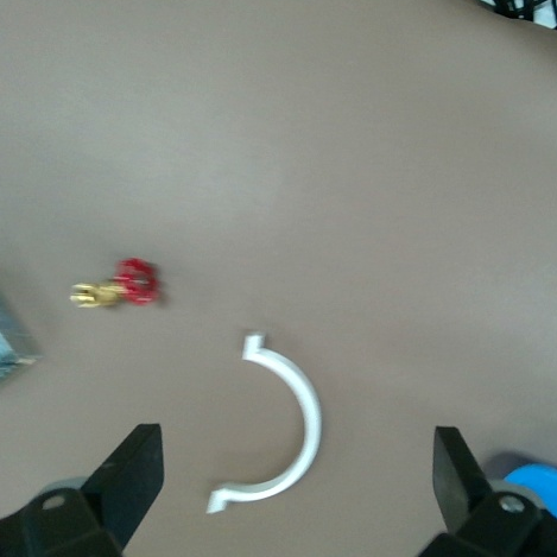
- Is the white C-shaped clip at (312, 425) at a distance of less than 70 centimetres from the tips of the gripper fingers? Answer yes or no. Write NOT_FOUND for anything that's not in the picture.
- Yes.
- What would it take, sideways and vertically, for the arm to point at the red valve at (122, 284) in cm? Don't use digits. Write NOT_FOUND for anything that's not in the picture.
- Twenty centimetres left, then three centimetres up.
